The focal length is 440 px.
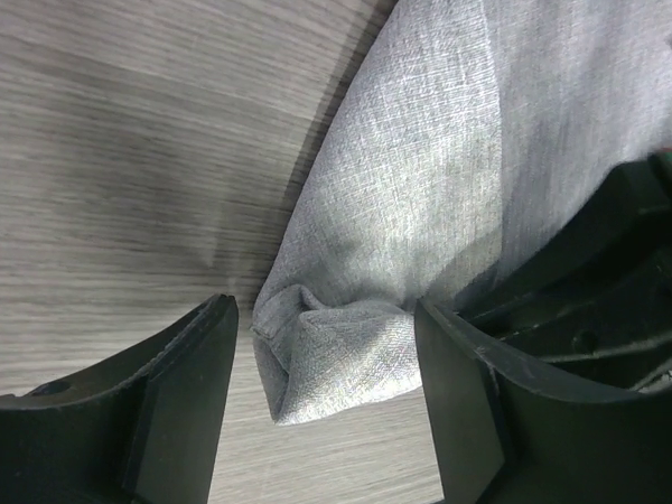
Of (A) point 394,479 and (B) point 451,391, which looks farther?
(A) point 394,479

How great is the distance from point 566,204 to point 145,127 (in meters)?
0.199

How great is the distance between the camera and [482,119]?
0.161 meters

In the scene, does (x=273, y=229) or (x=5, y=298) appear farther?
(x=273, y=229)

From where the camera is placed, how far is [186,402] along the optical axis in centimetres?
9.8

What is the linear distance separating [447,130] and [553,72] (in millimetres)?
72

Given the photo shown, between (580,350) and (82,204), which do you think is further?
(580,350)

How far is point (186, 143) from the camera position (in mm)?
131

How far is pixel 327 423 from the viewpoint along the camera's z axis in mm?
218

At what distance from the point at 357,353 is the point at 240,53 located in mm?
103

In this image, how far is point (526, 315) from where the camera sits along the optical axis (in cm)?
17.8

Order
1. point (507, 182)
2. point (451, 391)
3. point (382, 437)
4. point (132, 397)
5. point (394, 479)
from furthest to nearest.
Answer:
1. point (394, 479)
2. point (382, 437)
3. point (507, 182)
4. point (451, 391)
5. point (132, 397)

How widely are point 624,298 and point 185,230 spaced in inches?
5.58

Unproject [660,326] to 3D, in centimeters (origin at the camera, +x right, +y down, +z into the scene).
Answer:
(9.4, 2.2, 12.7)

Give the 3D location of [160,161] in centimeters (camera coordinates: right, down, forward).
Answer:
(-5.2, -2.7, 12.9)

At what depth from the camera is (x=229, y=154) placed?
0.138 meters

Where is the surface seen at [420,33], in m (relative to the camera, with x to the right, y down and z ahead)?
(0.027, -0.070, 0.140)

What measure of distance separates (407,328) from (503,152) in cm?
9.1

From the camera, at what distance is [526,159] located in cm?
20.3

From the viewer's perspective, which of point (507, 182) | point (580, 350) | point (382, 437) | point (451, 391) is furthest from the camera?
point (382, 437)

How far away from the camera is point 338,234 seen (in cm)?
16.2

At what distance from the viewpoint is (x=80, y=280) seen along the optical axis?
0.430ft

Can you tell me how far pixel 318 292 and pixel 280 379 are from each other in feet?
0.114
